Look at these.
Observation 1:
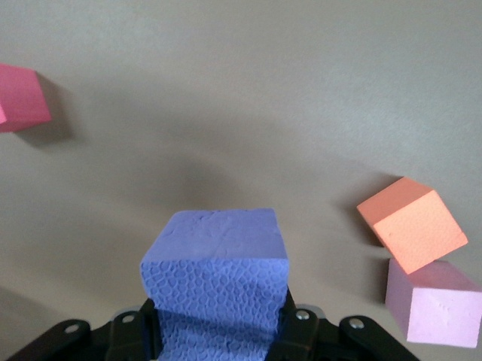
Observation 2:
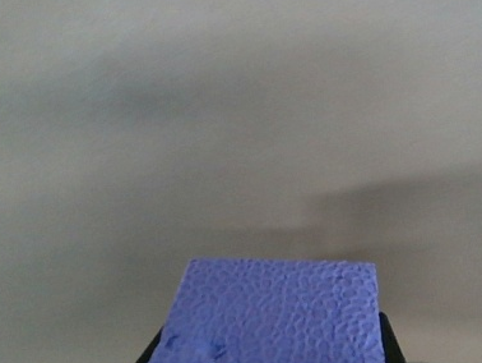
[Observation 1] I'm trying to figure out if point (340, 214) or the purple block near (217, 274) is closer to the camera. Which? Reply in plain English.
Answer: Of the purple block near (217, 274) and point (340, 214), the one nearer the lens is the purple block near (217, 274).
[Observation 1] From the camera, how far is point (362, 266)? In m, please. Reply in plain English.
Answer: The camera sees point (362, 266) at a depth of 0.33 m.
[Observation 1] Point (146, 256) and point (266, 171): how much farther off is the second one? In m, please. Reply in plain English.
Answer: The range offset of point (266, 171) beyond point (146, 256) is 0.20 m.
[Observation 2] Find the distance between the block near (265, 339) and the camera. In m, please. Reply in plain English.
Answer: The block near (265, 339) is at a depth of 0.12 m.
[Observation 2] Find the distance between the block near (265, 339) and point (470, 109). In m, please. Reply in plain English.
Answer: The distance of the block near (265, 339) from point (470, 109) is about 0.12 m.
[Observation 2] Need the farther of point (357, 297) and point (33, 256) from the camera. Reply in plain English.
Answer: In terms of distance to the camera, between point (357, 297) and point (33, 256) the larger belongs to point (33, 256).
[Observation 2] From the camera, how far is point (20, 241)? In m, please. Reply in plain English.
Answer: Point (20, 241) lies at roughly 0.26 m from the camera.
